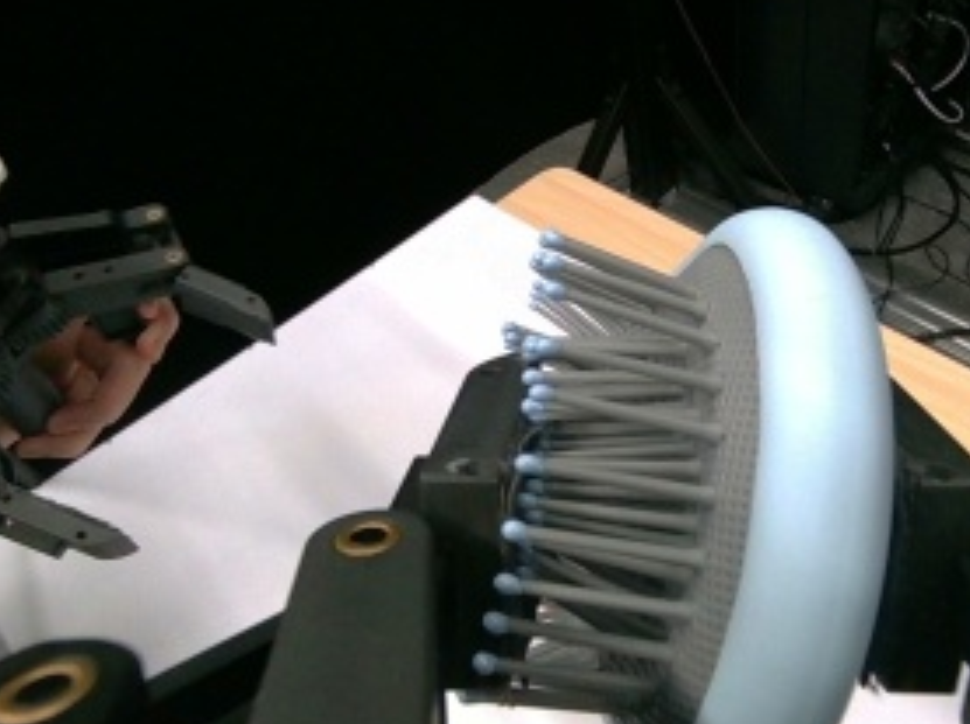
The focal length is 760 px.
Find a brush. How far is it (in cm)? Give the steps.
Pixel: (691, 578)
Edges: (511, 465), (887, 508)
Size in pixels = sqrt((887 - 511)^2 + (508 - 465)^2) = 378 px
Actual size ≈ 3.7 cm
Distance from the camera = focal length * actual size / size in pixels = 760 * 3.7 / 378 = 7.4 cm
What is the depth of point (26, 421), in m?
0.314
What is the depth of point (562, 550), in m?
0.077
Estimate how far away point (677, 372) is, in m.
0.083
